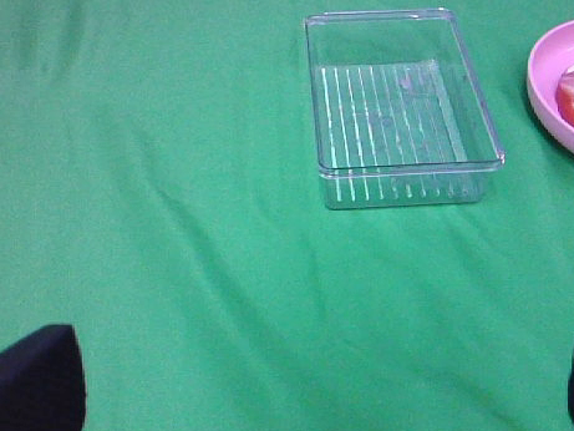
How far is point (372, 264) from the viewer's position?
1.411 ft

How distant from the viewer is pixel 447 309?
0.406 m

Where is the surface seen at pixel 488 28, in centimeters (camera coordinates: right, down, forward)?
(20.2, -18.8, 60.3)

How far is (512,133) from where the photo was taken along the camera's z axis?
0.508m

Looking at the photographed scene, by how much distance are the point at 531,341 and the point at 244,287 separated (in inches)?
7.52

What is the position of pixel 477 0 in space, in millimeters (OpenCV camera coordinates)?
(200, -226, 633)

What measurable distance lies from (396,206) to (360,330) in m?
0.110

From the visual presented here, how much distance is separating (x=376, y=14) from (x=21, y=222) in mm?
338

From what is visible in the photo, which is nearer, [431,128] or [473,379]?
[473,379]

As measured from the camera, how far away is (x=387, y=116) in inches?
20.66

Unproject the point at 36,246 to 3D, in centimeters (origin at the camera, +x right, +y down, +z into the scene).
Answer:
(-17.6, 2.1, 44.9)

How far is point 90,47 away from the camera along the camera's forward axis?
1.944 feet

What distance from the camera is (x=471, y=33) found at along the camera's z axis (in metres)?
0.597

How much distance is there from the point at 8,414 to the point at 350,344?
0.311 metres

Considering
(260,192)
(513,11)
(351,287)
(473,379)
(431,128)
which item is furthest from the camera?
(513,11)

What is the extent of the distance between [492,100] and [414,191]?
145mm

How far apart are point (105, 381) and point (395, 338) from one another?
0.593ft

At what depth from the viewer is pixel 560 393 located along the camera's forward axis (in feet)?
1.208

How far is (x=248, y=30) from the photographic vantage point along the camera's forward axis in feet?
1.990

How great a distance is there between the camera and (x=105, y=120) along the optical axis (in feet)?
1.740

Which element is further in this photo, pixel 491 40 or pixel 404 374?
pixel 491 40

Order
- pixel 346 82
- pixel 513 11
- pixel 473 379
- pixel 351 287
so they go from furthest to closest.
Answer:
pixel 513 11 → pixel 346 82 → pixel 351 287 → pixel 473 379
